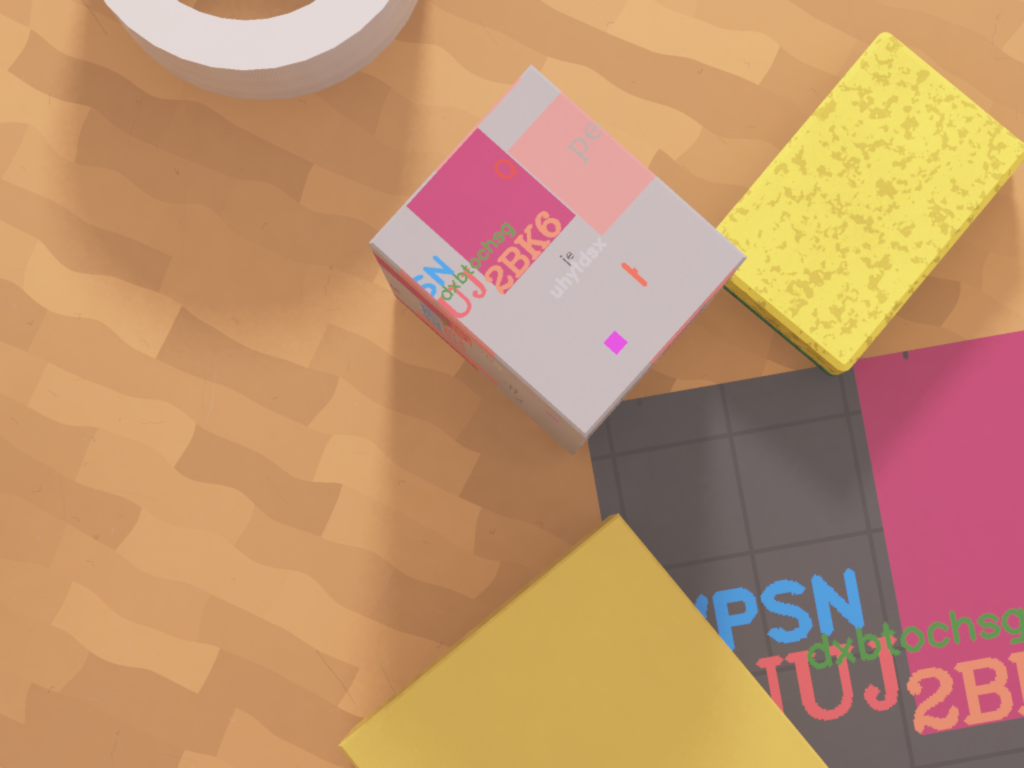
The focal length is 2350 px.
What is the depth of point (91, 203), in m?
0.73
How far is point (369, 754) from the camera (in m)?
0.66
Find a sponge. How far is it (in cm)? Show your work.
Location: (865, 204)
Edge pixels: (763, 321), (957, 89)
Span in pixels = √((957 - 763)² + (321 - 89)²) = 302 px
Real span ≈ 9.1 cm
Distance from the camera = focal length × real span / span in pixels = 2350 × 9.1 / 302 = 70.8 cm
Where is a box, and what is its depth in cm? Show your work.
Location: (552, 259)
Edge pixels: (443, 161), (660, 356)
Span in pixels = √((660 - 443)² + (356 - 161)²) = 292 px
Real span ≈ 7.4 cm
Distance from the camera = focal length × real span / span in pixels = 2350 × 7.4 / 292 = 59.6 cm
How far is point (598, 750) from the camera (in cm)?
65.6
